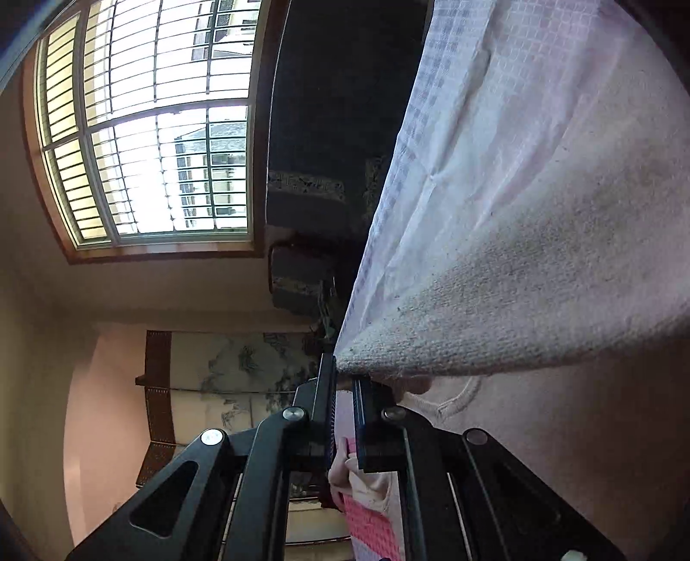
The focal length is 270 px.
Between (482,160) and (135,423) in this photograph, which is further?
(135,423)

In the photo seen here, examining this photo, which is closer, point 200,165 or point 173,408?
point 200,165

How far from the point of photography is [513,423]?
132 millimetres

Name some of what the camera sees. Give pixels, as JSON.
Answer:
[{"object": "sleeve", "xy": [518, 302]}]

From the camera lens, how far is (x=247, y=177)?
1407 millimetres

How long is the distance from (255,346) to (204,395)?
0.60m

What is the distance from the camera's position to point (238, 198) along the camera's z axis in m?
1.60

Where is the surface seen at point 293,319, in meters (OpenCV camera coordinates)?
(-0.431, 0.221, 2.223)

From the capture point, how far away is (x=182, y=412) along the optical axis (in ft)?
5.58

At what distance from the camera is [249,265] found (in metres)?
1.76

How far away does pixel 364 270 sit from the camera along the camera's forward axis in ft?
1.50

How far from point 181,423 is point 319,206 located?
76.37 inches

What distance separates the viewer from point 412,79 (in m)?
0.66

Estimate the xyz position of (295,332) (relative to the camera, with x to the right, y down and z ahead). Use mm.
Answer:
(-403, 322, 2185)

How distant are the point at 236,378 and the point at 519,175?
85.42 inches

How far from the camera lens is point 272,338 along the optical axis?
212.0 centimetres

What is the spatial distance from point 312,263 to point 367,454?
4.914 feet
